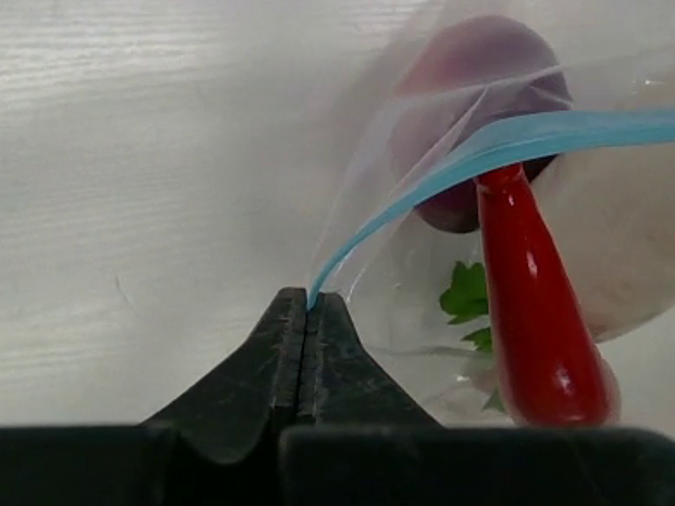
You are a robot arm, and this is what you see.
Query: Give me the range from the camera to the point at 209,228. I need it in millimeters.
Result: 287
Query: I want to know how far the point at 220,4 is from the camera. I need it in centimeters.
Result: 26.7
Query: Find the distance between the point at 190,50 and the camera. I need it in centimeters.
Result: 27.0
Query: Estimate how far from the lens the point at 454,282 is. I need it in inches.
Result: 11.9
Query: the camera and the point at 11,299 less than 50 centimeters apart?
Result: Yes
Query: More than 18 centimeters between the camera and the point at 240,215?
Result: Yes
